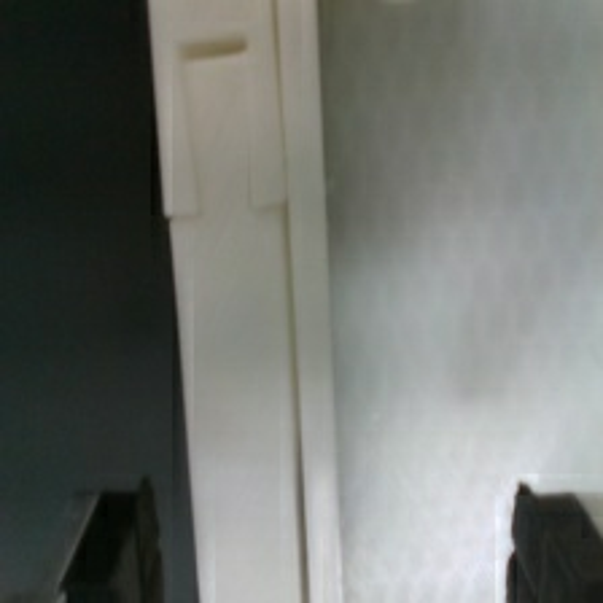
Question: Checking: how far is pixel [82, 305] from my camera right now (centimetres)?
Answer: about 10.7 cm

Question: How distant is pixel [561, 329] from pixel [413, 359] (centimetres)?
Answer: about 3.4 cm

Question: For this image, determine the depth of pixel [585, 92]. Give it in centimetres.
Answer: about 9.4 cm

Question: does pixel [189, 273] exceed 6.1 cm in distance from the camera
True or false?
Answer: true

Question: Estimate the distance that separates pixel [356, 249] and pixel [95, 450]. Give it in centimetres.
Answer: about 7.4 cm

Question: So is pixel [413, 359] further from the camera than 5 cm, would you say? True or false?
Answer: true

Question: what's the real distance pixel [189, 273] to pixel [82, 305]
Give it in centimetres.
Answer: about 4.6 cm

Question: Could you estimate how far pixel [95, 450] is from the camera (centimetres)?
Answer: about 11.3 cm

